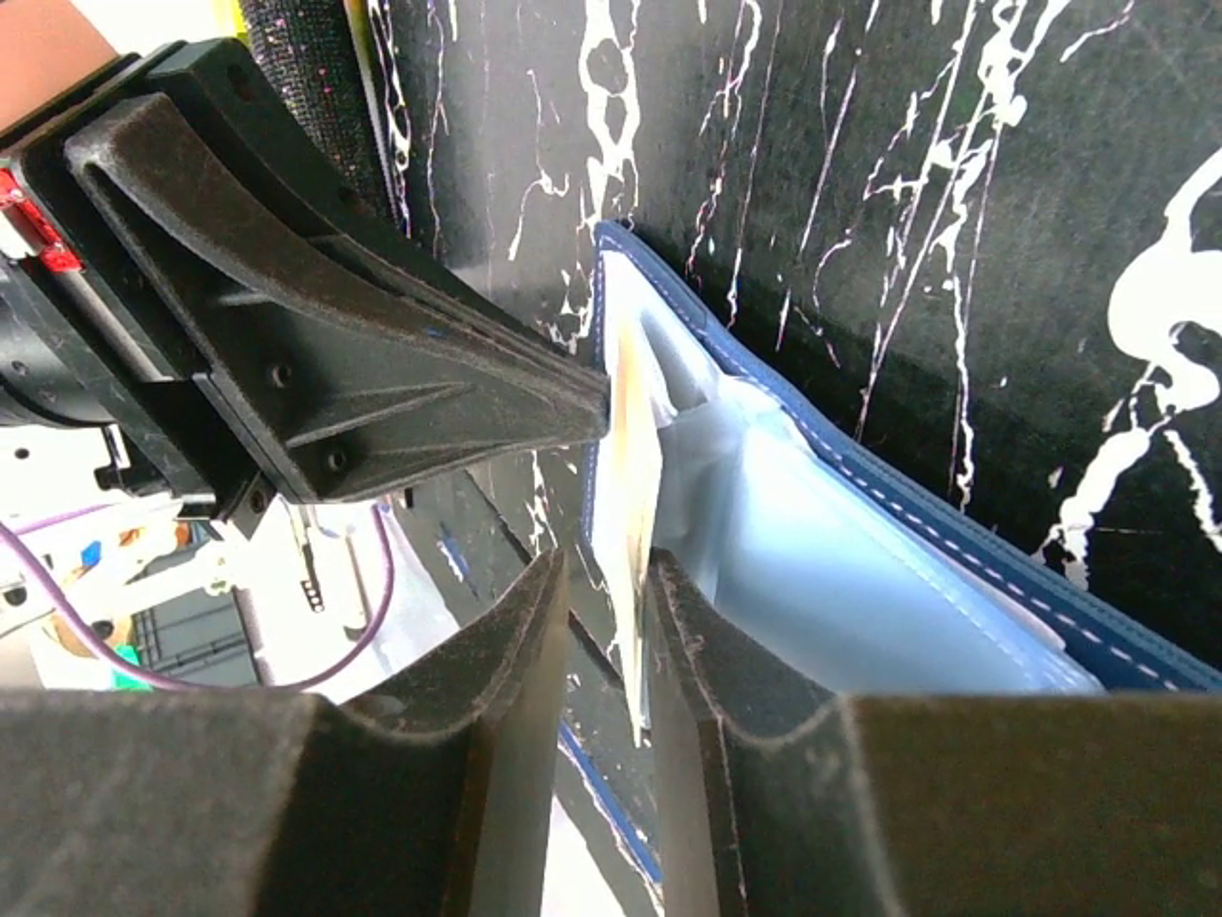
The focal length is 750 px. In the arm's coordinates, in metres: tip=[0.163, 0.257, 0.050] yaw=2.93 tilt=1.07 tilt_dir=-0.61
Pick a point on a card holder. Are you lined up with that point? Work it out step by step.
Card holder: at (842, 564)
Going straight down, the gripper lands at: (697, 532)
Error right in the image ~ 0.034 m
Error up in the image ~ 0.012 m, ignoring height (the point only appears below the landing spot because of the viewpoint)
Image right, in the arm's axes = (cos(yaw), sin(yaw)) = (cos(2.93), sin(2.93)) = (-0.978, 0.210)
Image up, in the arm's axes = (-sin(yaw), cos(yaw)) = (-0.210, -0.978)
Move = error right * image right + error up * image up = 0.034 * (-0.978, 0.210) + 0.012 * (-0.210, -0.978) = (-0.036, -0.005) m
Target = tip + move = (0.163, 0.257) + (-0.036, -0.005) = (0.127, 0.252) m
Distance to move = sqrt((-0.036)**2 + (-0.005)**2) = 0.036 m
Lined up (within 0.02 m)? 0.036 >= 0.02, so no
